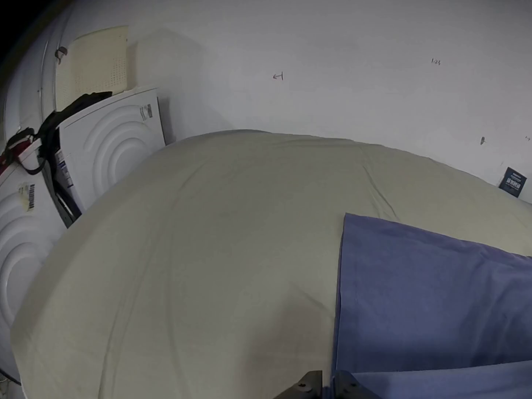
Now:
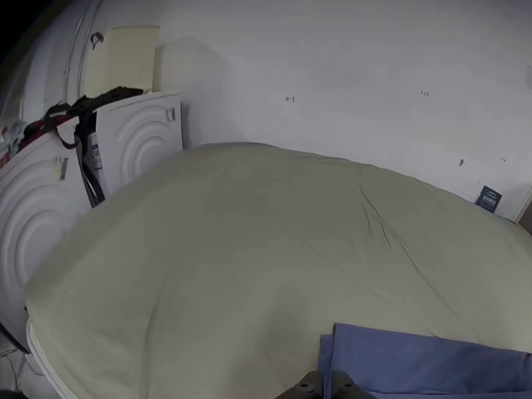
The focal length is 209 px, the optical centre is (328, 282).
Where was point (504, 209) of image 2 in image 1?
[529, 194]
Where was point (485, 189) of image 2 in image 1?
[509, 170]
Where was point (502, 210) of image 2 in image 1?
[527, 195]
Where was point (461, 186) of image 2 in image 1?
[483, 167]
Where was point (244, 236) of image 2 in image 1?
[196, 271]
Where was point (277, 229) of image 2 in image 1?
[243, 254]
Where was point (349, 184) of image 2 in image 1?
[353, 170]
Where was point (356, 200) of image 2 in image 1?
[362, 194]
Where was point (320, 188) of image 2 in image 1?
[313, 179]
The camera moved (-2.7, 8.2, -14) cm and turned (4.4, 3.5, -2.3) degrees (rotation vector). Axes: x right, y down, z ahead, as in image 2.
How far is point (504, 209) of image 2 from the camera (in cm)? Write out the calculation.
Same point in image 1: (529, 194)
Lens distortion: too large to triangulate
Depth ≈ 104.5 cm
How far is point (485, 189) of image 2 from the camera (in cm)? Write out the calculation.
Same point in image 1: (509, 170)
Lens distortion: too large to triangulate
Depth ≈ 99.0 cm
